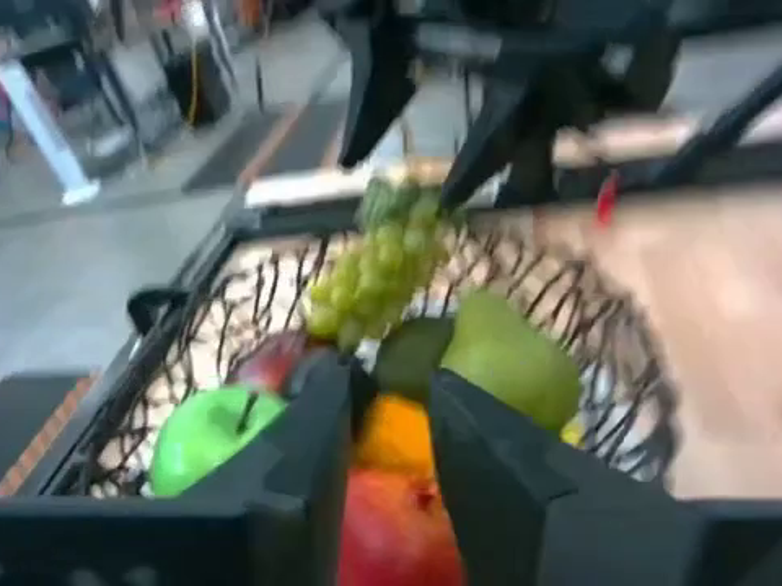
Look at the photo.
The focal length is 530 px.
Query: How much left-right adjustment before the fingers are lined up with the pear near <509, 355>?
Result: 3.2 in to the right
Query: Looking down the gripper's axis, how far ahead of the tips is the pear near <509, 355>?
Result: 6.4 in
